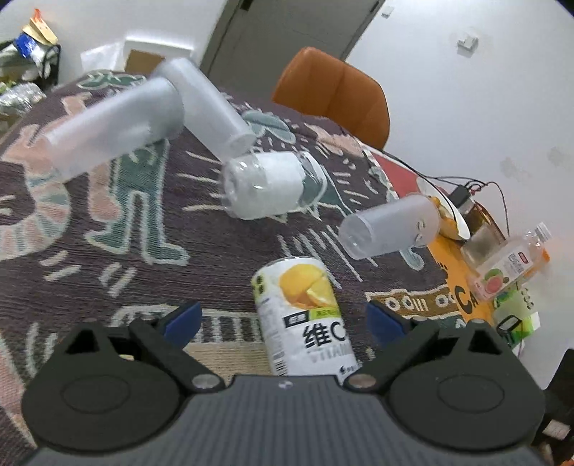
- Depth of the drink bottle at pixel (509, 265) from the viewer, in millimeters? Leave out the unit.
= 383
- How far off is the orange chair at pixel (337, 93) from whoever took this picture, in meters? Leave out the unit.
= 0.79
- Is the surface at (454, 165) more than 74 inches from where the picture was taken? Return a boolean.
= False
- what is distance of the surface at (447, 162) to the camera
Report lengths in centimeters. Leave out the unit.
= 87
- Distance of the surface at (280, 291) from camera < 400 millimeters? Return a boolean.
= True
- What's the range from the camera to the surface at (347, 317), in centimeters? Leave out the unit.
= 25
